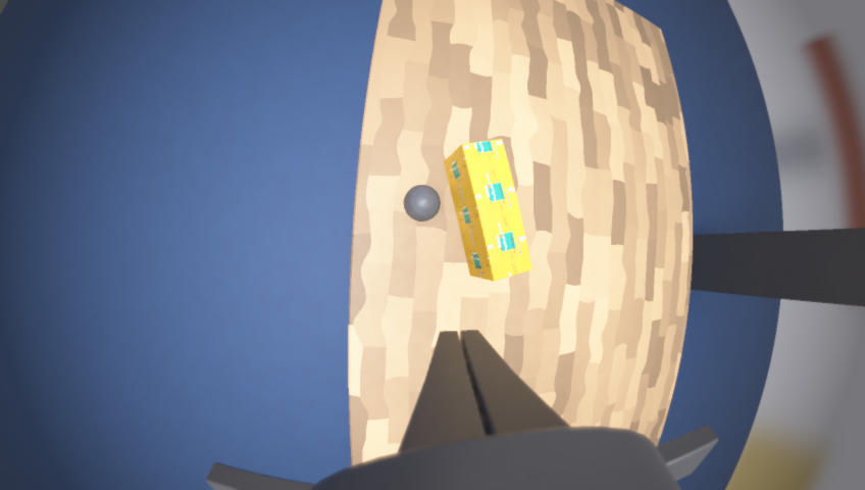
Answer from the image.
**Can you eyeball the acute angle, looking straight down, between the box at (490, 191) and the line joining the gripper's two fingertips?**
78°

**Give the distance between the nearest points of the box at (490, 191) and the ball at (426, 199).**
2.2cm

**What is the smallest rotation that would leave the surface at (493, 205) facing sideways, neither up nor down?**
90°

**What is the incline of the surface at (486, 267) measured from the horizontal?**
89°

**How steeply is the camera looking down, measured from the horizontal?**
77°

